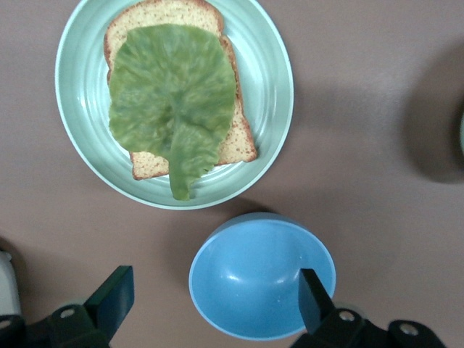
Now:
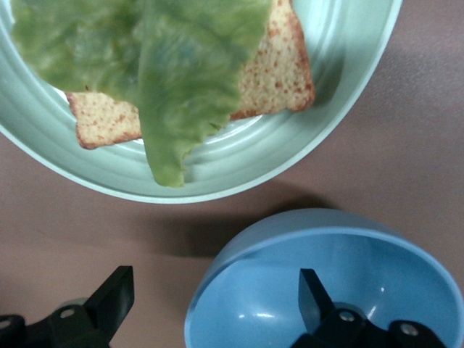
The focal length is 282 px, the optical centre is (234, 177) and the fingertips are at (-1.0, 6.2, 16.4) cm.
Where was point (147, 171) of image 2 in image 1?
[169, 192]
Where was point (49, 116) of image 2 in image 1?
[117, 164]
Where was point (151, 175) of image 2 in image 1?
[171, 194]
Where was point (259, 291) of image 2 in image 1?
[231, 261]
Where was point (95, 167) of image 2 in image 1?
[140, 190]
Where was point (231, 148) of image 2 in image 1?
[215, 179]
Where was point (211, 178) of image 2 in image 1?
[204, 196]
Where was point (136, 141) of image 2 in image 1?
[164, 176]
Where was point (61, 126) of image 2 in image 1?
[123, 169]
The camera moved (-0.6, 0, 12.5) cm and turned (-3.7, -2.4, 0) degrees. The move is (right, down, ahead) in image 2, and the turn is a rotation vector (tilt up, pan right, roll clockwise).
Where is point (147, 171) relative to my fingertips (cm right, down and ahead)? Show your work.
Same point in image 1: (169, 192)
Lens distortion: small
With the camera's turn undone = (169, 192) rotated by (3.7, 2.4, 0) degrees = (181, 174)
Parallax in x = 181 − 147 = 34 px
Pixels from centre = 181 − 234 = -53 px
Depth = (focal length × move right − pixels from centre × move ahead) ÷ parallax = (282 × (-0.6) − (-53) × 12.5) ÷ 34 = (-169.2 − (-662.5)) ÷ 34 = 493.3 ÷ 34 = 14.5 cm
Right of the camera = (x − centre x) × depth ÷ focal length = (147 − 234) × 14.5 ÷ 282 = -4.5 cm
Down from the camera = (y − centre y) × depth ÷ focal length = (171 − 177) × 14.5 ÷ 282 = -0.3 cm
Offset = (right, down, depth) − fingertips = (-4.5, -0.3, 14.5) − (-1.0, 6.2, 16.4) = (-3.5, -6.5, -1.9) cm
Would closing now pinch that exact spot? no
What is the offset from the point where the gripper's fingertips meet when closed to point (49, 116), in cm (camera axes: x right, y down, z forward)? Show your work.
Same point in image 1: (117, 164)
Lens distortion: small
With the camera's turn undone = (117, 164) rotated by (3.7, 2.4, 0) degrees = (130, 146)
Parallax in x = 130 − 49 = 81 px
Pixels from centre = 130 − 234 = -104 px
Depth = (focal length × move right − pixels from centre × move ahead) ÷ parallax = (282 × (-0.6) − (-104) × 12.5) ÷ 81 = (-169.2 − (-1300)) ÷ 81 = 1130.8 ÷ 81 = 14.0 cm
Right of the camera = (x − centre x) × depth ÷ focal length = (49 − 234) × 14.0 ÷ 282 = -9.2 cm
Down from the camera = (y − centre y) × depth ÷ focal length = (116 − 177) × 14.0 ÷ 282 = -3.0 cm
Offset = (right, down, depth) − fingertips = (-9.2, -3.0, 14.0) − (-1.0, 6.2, 16.4) = (-8.2, -9.2, -2.4) cm
Would closing now pinch that exact spot? no
